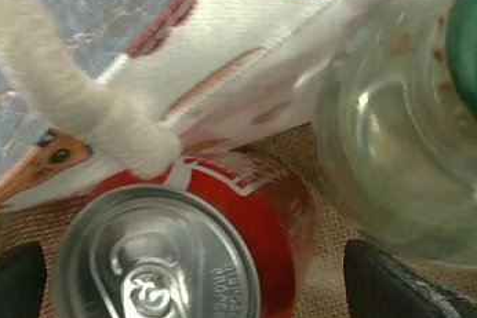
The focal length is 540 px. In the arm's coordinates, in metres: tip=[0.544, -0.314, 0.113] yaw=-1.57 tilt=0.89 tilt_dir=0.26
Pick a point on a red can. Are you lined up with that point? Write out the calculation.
Red can: pixel (181, 269)
Where the gripper would land if lowered vertically: (191, 248)
Offset right in the picture ≈ 0.005 m
Offset up in the picture ≈ -0.001 m
Picture right, in the arm's axes = (cos(yaw), sin(yaw)) = (cos(-1.57), sin(-1.57)) = (0.001, -1.000)
Picture up, in the arm's axes = (-sin(yaw), cos(yaw)) = (1.000, 0.001)
Move = offset right * picture right + offset up * picture up = 0.005 * (0.001, -1.000) + (-0.001) * (1.000, 0.001) = (-0.001, -0.005) m
Goal = tip + move = (0.544, -0.314) + (-0.001, -0.005) = (0.543, -0.319) m
Length of the move = sqrt((-0.001)^2 + (-0.005)^2) = 0.005 m
Lined up (within 0.02 m)? 0.005 < 0.02, so yes
